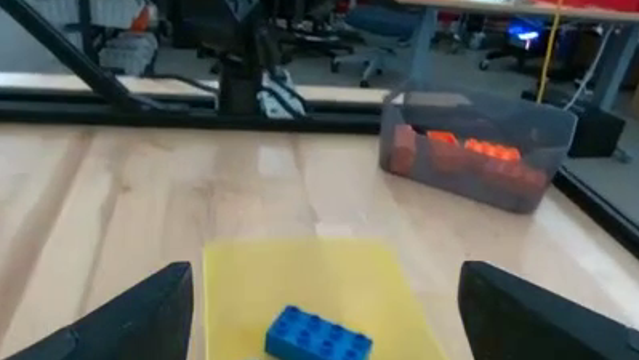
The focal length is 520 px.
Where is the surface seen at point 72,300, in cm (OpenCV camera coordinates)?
(-17.8, 8.7, 35.7)

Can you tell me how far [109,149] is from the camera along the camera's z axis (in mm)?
562

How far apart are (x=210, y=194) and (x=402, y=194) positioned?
20.2 cm

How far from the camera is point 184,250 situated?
1.396 ft

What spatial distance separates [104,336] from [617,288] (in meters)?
0.486

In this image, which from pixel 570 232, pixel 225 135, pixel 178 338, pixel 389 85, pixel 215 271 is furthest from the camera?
pixel 389 85

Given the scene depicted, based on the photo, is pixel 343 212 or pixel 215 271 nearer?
pixel 215 271

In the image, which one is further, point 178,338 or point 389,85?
point 389,85

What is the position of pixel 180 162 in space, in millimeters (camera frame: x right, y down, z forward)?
(-153, -19, 557)

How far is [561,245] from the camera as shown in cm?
50.9

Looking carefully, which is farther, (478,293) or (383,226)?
(383,226)

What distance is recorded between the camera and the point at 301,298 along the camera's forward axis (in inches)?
14.40

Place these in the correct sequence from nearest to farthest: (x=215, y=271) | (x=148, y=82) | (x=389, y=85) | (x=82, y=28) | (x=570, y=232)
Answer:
(x=215, y=271), (x=570, y=232), (x=148, y=82), (x=82, y=28), (x=389, y=85)

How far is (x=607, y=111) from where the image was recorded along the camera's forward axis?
3.122 m

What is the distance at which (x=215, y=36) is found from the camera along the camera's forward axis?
58.4 cm

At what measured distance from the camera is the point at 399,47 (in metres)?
3.712

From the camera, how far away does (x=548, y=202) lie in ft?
1.919

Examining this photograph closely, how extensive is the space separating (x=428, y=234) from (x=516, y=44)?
151.35 inches

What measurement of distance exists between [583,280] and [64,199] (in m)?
0.471

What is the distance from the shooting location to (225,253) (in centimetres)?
33.1

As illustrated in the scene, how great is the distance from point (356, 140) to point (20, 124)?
412mm

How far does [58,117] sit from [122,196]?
0.192 metres

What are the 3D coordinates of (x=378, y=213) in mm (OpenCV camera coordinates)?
(57, 33, 520)
